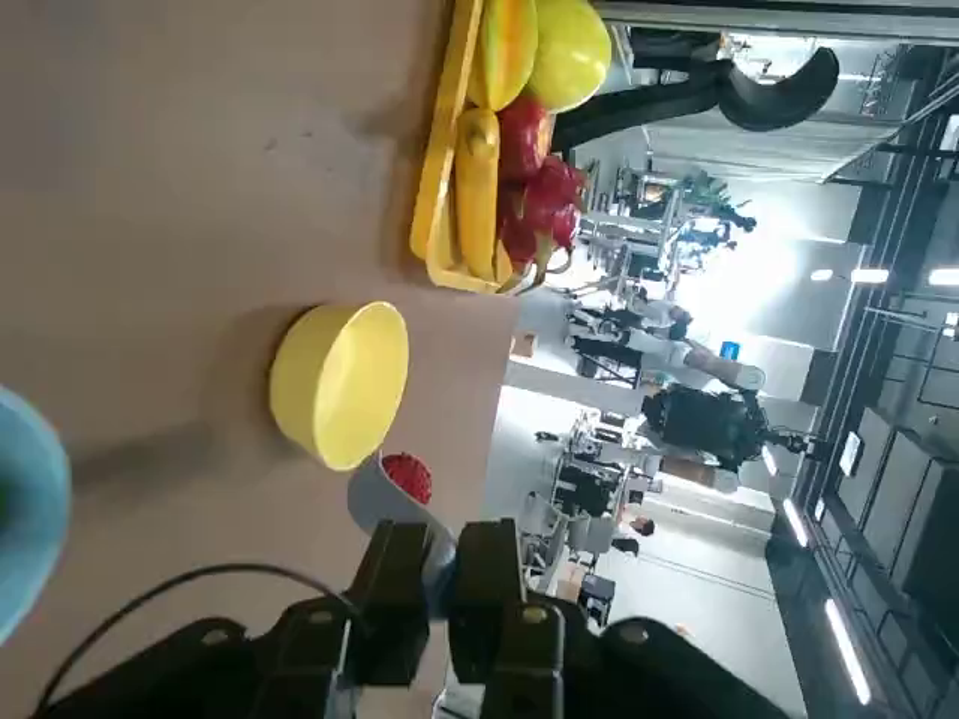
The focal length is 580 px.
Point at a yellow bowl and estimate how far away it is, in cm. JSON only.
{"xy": [340, 384], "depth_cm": 44.4}
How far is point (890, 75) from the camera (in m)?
5.056
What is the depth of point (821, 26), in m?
0.773
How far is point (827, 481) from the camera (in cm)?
603.0
